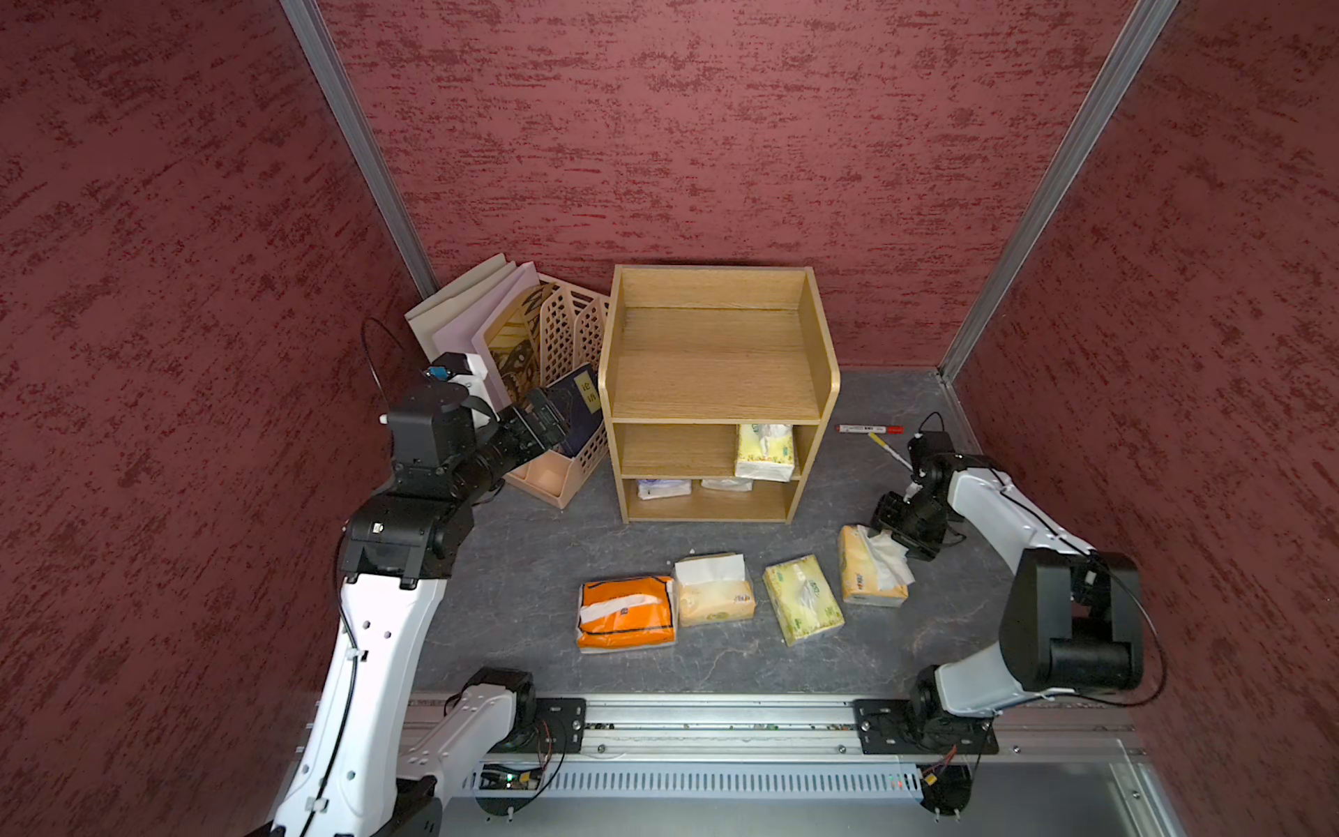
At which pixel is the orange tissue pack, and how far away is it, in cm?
(632, 612), 79.0 cm
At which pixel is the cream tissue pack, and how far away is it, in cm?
(715, 589), 83.8 cm
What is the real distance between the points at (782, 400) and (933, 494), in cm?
24.2
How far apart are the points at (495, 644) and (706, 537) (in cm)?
40.3
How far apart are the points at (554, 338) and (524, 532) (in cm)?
38.8
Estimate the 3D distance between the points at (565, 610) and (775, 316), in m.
0.62
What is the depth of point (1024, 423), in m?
1.01
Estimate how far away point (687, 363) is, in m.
0.79
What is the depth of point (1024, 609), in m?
0.47
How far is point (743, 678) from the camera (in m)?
0.80
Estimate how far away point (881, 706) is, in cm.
76.9
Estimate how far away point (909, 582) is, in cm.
84.5
